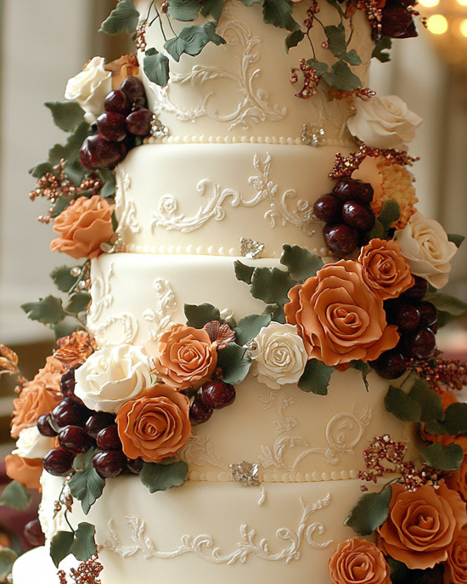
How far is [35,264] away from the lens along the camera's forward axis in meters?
7.98

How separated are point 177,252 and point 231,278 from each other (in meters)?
0.15

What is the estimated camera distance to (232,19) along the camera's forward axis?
7.17 feet

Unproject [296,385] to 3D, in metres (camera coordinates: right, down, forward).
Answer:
(0.12, 0.17, 2.07)

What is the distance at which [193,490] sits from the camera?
2041mm

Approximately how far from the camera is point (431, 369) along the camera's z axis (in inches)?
87.9

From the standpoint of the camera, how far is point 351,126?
2257 mm

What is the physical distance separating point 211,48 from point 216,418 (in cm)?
71

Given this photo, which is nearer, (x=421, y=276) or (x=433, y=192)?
(x=421, y=276)

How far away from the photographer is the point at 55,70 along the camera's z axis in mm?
7854

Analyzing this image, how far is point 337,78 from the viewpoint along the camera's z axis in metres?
2.18

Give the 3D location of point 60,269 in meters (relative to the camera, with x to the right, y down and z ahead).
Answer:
(-0.37, -0.05, 2.44)

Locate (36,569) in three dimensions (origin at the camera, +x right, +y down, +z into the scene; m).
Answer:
(-0.39, 0.55, 2.25)

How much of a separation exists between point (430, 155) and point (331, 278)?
14.9 meters

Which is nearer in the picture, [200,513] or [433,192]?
[200,513]

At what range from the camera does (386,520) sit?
6.72ft

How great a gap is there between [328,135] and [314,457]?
0.64 metres

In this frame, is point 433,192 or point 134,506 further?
point 433,192

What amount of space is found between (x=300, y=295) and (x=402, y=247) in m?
0.27

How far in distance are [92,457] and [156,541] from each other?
0.63ft

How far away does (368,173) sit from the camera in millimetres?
2208
